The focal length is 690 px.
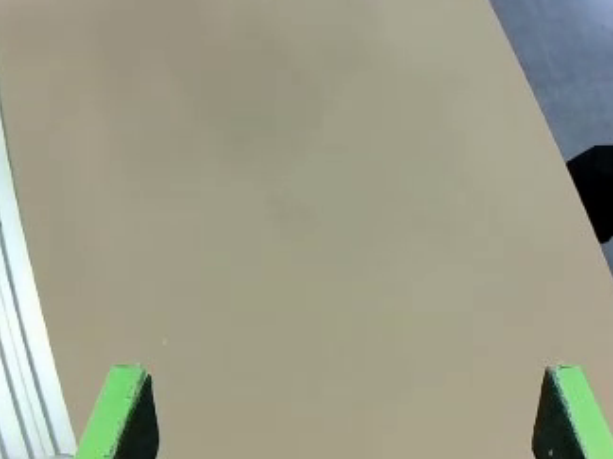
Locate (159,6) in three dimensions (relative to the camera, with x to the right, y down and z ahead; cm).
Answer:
(-16.5, -24.7, 72.4)

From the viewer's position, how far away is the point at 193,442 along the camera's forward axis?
1.955ft

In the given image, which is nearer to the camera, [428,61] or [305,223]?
[305,223]

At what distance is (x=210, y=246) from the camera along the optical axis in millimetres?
656

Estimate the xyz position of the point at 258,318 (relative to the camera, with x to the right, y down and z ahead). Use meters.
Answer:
(-0.046, 0.084, 0.644)

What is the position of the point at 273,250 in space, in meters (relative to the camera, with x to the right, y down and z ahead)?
(-0.032, 0.020, 0.668)

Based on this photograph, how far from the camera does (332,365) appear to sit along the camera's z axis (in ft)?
2.113

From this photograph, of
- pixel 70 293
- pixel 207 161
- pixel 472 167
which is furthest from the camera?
pixel 472 167

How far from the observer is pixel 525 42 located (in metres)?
1.977

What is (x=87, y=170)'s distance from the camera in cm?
65.3

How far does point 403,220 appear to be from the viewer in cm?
70.6

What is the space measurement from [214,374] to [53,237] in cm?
20.1

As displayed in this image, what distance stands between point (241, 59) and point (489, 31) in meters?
0.318

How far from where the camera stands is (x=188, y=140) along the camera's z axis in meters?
0.684

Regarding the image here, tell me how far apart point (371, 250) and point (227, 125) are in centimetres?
19.5

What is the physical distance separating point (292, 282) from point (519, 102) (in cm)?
36.0

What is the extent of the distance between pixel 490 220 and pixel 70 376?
46.1 cm

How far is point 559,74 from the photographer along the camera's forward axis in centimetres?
196.6

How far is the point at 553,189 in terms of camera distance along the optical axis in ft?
2.491

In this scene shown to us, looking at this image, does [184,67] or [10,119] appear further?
[184,67]

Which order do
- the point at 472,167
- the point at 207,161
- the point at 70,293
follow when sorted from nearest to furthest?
the point at 70,293
the point at 207,161
the point at 472,167

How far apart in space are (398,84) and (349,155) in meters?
0.112

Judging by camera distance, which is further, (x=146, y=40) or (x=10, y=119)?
(x=146, y=40)
